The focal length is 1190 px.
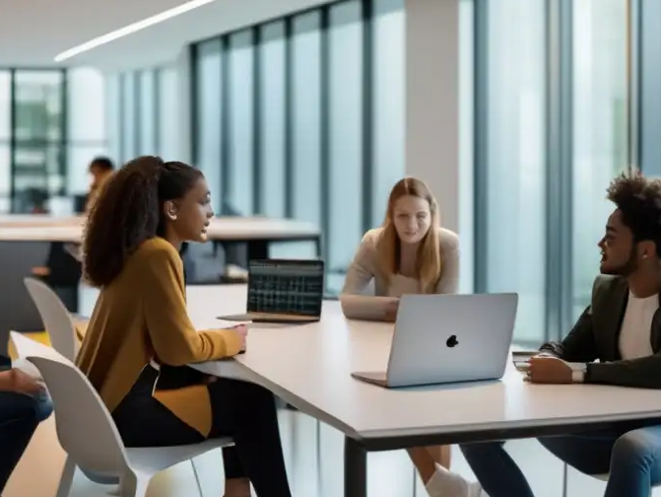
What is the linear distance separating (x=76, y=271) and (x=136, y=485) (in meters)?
4.21

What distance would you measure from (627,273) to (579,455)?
499mm

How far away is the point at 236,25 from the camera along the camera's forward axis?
11625 mm

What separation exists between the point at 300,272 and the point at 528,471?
144 cm

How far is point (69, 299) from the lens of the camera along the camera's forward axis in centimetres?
698

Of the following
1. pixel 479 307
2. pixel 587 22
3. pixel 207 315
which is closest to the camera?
pixel 479 307

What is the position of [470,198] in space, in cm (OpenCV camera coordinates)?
(100, -36, 851)

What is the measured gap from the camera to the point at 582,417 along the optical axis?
8.02 ft

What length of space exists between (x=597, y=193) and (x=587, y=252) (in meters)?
0.38

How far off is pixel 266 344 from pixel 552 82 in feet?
15.5

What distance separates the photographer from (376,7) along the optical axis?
976cm

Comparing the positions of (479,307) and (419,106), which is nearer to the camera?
(479,307)

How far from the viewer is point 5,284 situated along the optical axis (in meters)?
7.02

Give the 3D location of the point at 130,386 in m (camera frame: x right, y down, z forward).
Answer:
(-0.53, 0.36, 3.12)

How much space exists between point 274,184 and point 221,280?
17.3ft

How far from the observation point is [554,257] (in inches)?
304

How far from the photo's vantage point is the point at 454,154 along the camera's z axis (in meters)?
8.47

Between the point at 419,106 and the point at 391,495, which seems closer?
the point at 391,495

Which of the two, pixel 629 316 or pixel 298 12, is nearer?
pixel 629 316

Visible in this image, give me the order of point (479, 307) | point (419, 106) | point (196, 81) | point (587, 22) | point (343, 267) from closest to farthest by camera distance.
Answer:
point (479, 307) → point (587, 22) → point (419, 106) → point (343, 267) → point (196, 81)

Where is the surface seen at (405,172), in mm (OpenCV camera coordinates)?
(581, -592, 9219)

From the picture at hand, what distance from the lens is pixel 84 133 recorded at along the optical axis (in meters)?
16.5

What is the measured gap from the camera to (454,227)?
334 inches
